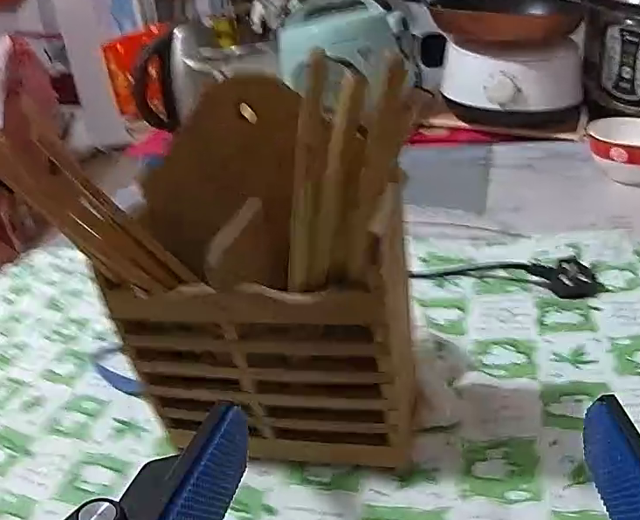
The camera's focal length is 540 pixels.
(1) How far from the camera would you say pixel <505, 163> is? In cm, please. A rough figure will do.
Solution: 66
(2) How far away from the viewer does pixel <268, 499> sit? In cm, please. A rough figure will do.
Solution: 26
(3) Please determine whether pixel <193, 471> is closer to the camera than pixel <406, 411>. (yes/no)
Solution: Yes.
